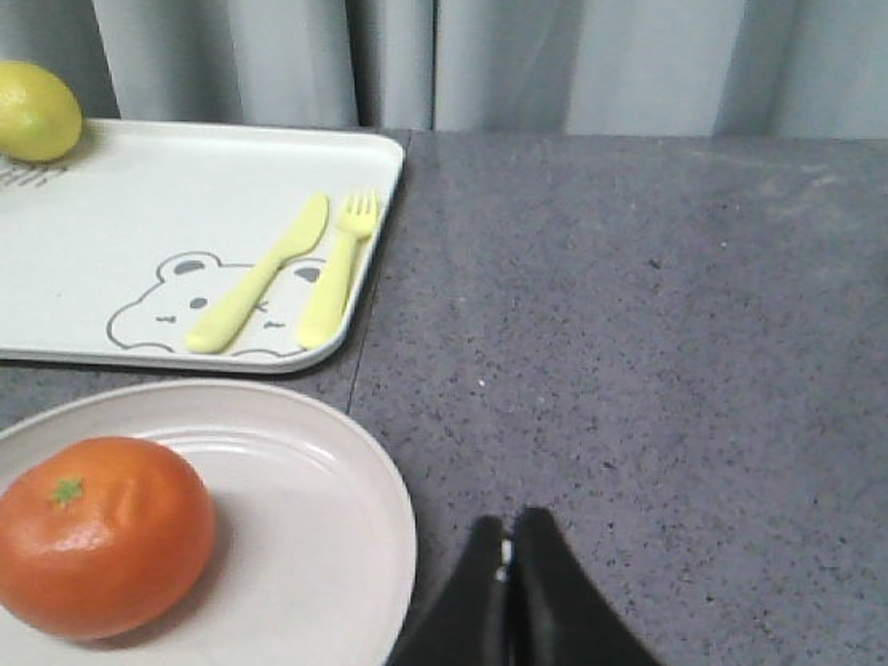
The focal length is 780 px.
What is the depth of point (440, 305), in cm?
44.6
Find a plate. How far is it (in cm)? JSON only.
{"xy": [289, 623], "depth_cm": 29.0}
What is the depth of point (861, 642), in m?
0.294
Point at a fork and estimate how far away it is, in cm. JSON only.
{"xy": [360, 214], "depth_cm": 50.2}
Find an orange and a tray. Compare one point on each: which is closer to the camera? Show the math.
Orange: pixel (107, 526), depth ≈ 25.7 cm
Tray: pixel (125, 235), depth ≈ 48.6 cm
Comparison: 25.7 < 48.6
Closer to the camera: orange
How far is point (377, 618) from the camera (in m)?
0.280
